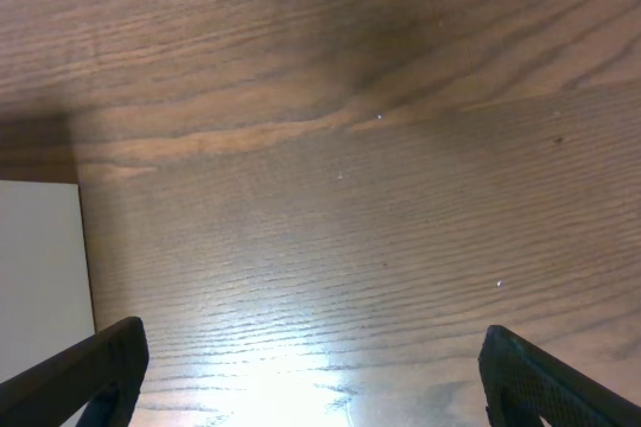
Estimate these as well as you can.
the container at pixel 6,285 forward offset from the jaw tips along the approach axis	10.2 cm.
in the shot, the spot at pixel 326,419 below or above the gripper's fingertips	Below.
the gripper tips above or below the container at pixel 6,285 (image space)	Below.
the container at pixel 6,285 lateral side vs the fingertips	Left.
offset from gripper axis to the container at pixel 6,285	Left: 16.9 cm, then down: 5.3 cm.
